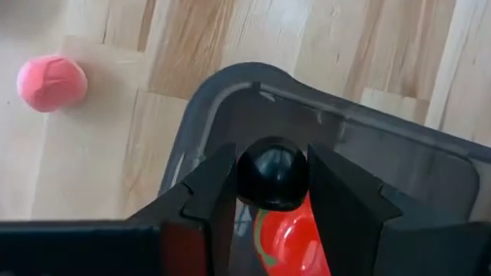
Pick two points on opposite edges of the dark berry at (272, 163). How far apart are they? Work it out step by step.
Actual size ≈ 2.4 cm
Edges: (272, 136), (272, 210)
Size in the image = 210 − 136 = 74 px
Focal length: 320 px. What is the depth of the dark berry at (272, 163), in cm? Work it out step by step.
Depth = focal length × actual size / size in the image = 320 × 2.4 / 74 = 10.4 cm
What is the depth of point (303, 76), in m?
0.191
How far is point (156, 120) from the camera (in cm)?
18.7
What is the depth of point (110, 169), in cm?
18.8
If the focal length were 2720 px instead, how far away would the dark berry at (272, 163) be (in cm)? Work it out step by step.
Depth = focal length × actual size / size in the image = 2720 × 2.4 / 74 = 88.2 cm
